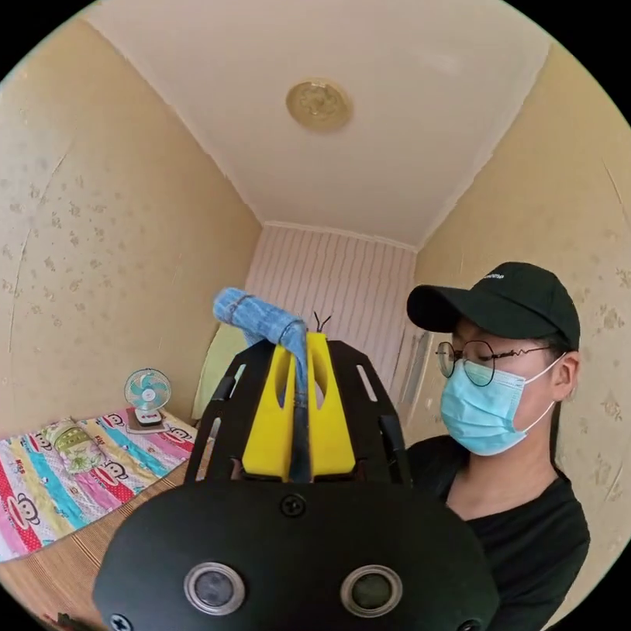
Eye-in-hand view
Question: What's the z-distance of pixel x=361, y=515 from the camera? Report lengths in centimetres. Round it. Return JSON.
Answer: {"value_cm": 4}

Question: Depth reading at pixel x=318, y=517? Report lengths in centimetres. Round it. Return JSON.
Answer: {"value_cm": 4}

Question: Give me the depth of pixel x=363, y=494. Report lengths in centimetres. Round it. Return JSON.
Answer: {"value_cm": 4}

Question: Measure how far pixel x=361, y=515 and pixel x=318, y=517 are from each other. Report lengths in centimetres. Round it. Return JSON.
Answer: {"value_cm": 1}

Question: Depth to pixel x=356, y=504, please. Report lengths in centimetres. Round it. Return JSON.
Answer: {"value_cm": 4}

Question: what is distance of pixel x=301, y=494 to the camera
Report lengths in centimetres. Round it. Return JSON.
Answer: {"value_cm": 4}

